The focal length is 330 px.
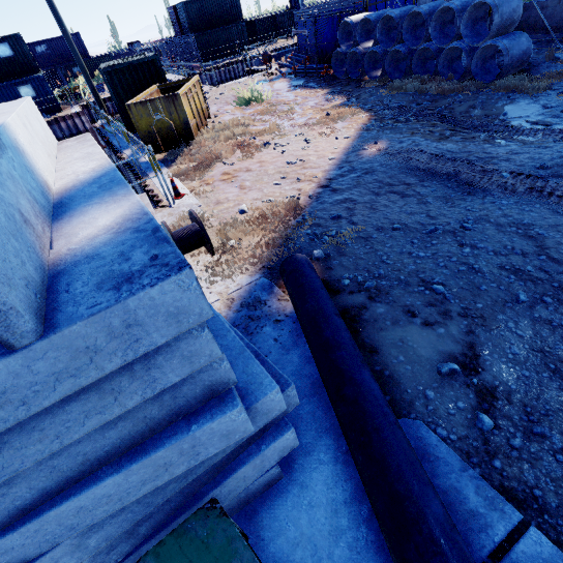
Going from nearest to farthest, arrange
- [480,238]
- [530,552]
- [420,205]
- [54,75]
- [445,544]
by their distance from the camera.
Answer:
1. [445,544]
2. [530,552]
3. [480,238]
4. [420,205]
5. [54,75]

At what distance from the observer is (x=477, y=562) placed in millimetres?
2235

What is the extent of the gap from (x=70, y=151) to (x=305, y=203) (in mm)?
4328

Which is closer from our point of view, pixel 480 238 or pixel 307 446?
pixel 307 446

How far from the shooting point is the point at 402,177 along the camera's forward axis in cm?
708

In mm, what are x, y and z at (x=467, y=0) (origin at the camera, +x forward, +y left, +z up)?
(11007, -6101, 9192)

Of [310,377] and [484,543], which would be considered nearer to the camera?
[484,543]

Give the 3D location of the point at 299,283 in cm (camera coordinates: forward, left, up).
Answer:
(423, -24, -2)

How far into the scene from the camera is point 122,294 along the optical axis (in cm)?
135

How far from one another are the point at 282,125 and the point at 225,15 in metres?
32.3

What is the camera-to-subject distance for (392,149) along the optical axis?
26.4ft

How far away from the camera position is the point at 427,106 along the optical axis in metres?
10.8

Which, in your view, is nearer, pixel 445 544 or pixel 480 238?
pixel 445 544

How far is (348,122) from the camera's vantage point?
10793 mm

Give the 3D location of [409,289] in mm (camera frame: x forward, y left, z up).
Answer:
(4360, -1701, -108)

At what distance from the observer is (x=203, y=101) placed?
14041mm

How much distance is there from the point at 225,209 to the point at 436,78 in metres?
10.2

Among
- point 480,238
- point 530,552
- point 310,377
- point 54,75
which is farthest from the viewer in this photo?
point 54,75

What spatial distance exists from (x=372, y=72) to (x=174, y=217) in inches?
490

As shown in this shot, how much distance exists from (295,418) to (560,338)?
288 centimetres

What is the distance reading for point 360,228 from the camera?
5.73 metres

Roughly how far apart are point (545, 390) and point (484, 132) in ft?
24.4

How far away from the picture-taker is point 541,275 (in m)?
4.07
